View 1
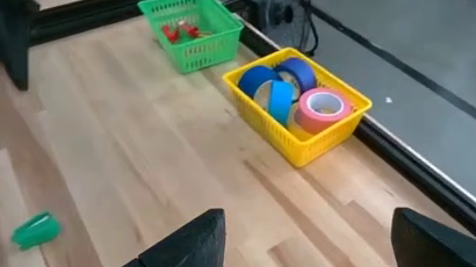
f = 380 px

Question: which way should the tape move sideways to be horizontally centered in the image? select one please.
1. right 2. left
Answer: 2

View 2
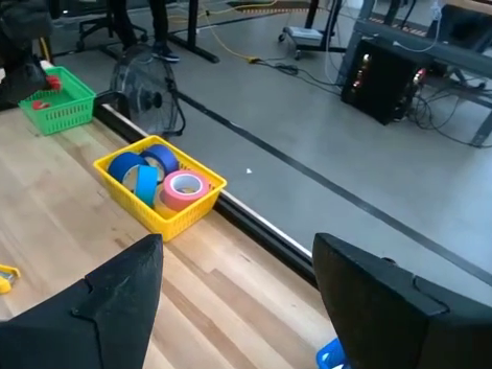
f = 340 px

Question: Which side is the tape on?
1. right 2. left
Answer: 2

